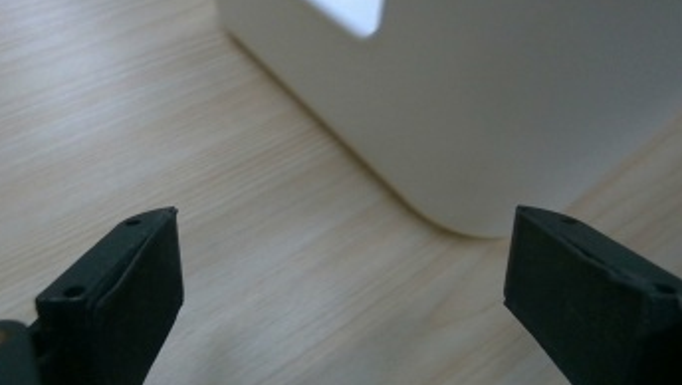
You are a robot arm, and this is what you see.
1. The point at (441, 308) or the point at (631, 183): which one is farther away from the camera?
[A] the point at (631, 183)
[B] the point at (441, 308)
[A] the point at (631, 183)
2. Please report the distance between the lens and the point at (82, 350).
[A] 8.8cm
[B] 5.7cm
[B] 5.7cm
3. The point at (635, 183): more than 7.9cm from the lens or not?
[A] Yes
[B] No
[A] Yes
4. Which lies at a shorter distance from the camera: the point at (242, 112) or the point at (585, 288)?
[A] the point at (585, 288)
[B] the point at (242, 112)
[A] the point at (585, 288)
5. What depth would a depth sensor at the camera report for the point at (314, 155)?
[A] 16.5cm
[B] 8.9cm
[A] 16.5cm
